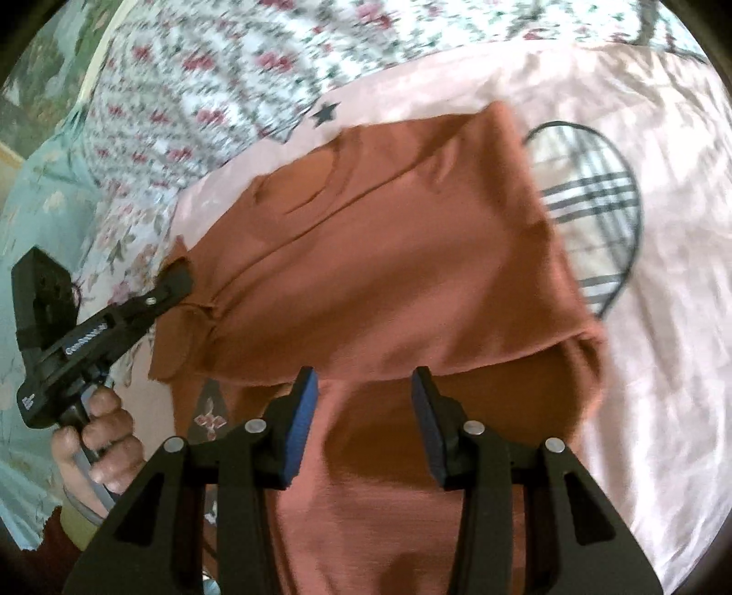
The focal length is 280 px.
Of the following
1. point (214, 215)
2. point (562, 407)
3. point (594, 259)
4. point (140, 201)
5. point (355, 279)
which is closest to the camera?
point (562, 407)

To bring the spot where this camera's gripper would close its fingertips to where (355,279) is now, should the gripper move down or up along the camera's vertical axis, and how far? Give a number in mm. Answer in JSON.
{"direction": "up", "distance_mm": 54}

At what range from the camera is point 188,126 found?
1.107 feet

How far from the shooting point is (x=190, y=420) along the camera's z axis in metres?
0.29

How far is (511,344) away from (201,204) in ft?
1.69

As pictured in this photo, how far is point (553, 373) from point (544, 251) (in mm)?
79

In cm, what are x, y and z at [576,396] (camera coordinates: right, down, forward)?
(11.7, 5.2, 11.5)

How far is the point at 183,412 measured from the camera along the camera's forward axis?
30.6 centimetres

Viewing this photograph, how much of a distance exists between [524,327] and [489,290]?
1.40 inches

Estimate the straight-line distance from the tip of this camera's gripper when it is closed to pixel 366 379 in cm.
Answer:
6.8

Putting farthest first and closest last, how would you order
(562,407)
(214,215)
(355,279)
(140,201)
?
(140,201)
(214,215)
(355,279)
(562,407)

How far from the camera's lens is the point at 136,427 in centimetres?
38.3

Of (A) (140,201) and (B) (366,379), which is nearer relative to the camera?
(B) (366,379)

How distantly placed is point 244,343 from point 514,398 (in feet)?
0.76

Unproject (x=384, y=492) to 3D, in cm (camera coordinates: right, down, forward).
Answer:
(1.4, 12.5, 15.4)

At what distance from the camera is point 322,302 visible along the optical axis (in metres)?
0.23

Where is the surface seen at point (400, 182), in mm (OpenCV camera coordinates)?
(34, -107, 236)

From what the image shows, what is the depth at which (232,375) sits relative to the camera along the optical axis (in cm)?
24.4

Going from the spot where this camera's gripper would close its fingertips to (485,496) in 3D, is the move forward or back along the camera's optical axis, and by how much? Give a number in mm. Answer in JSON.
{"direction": "back", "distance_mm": 81}

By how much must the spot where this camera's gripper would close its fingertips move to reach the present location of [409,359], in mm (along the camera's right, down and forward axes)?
(30, 2, 55)

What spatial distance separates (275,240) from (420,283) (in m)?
0.17

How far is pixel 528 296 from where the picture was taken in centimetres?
15.2

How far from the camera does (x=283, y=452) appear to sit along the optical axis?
2.81 inches

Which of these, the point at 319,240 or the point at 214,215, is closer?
the point at 319,240

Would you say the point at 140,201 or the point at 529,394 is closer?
the point at 529,394

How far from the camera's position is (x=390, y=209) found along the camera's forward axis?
0.23 meters

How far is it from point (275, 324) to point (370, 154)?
0.620 ft
